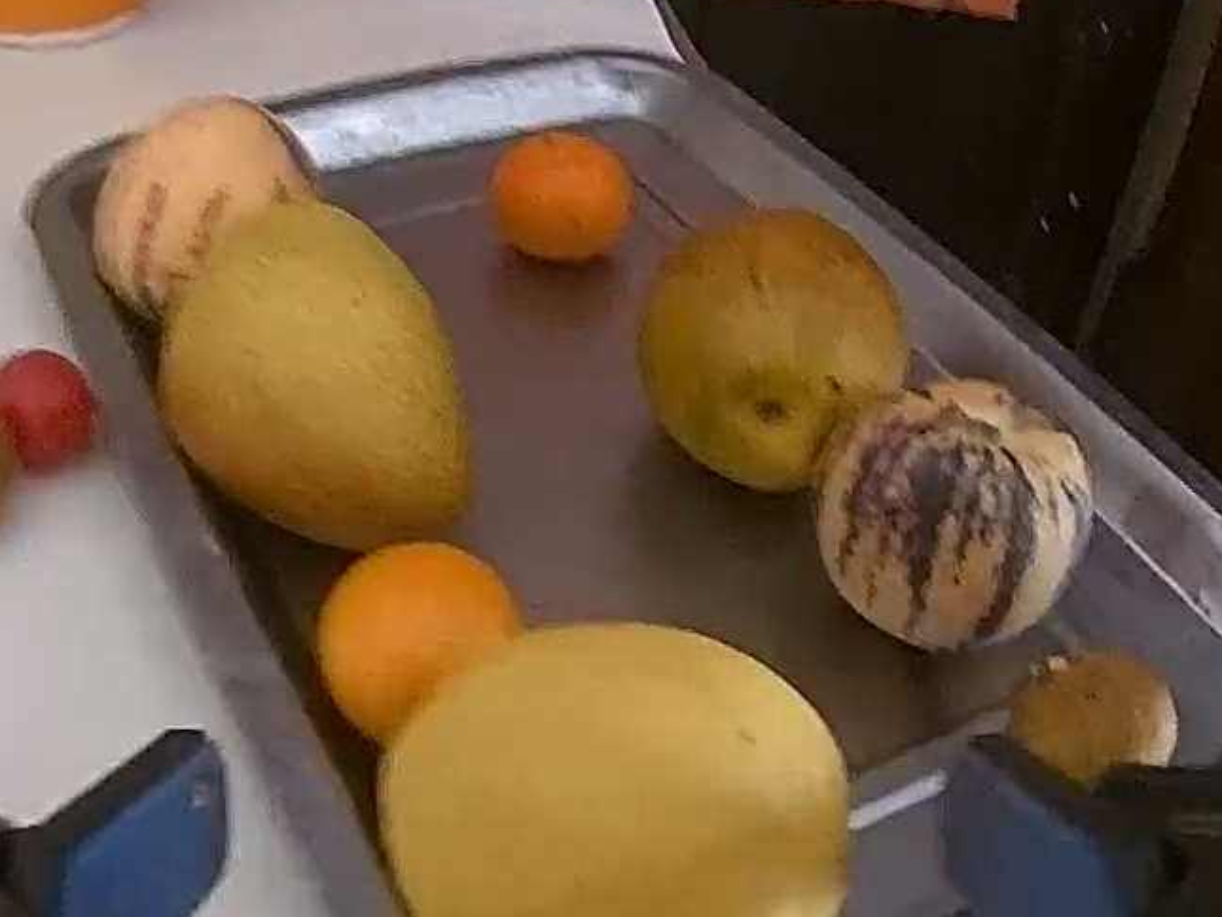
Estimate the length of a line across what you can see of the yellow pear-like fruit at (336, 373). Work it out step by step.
Actual span ≈ 5.4 cm
Endpoints: (163, 412), (450, 349)
Span in the image = √((450 − 163)² + (412 − 349)²) = 294 px
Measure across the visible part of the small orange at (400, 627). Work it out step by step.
Actual span ≈ 3.1 cm
Endpoints: (326, 688), (482, 561)
Span in the image = √((482 − 326)² + (688 − 561)²) = 201 px
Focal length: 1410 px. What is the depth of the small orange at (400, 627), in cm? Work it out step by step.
Distance = focal length × actual span ÷ span in the image = 1410 × 3.1 ÷ 201 = 21.7 cm
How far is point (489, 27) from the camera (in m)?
0.50
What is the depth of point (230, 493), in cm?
24.9
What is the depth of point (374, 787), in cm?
20.9
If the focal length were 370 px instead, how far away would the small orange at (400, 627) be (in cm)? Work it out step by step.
Distance = focal length × actual span ÷ span in the image = 370 × 3.1 ÷ 201 = 5.7 cm
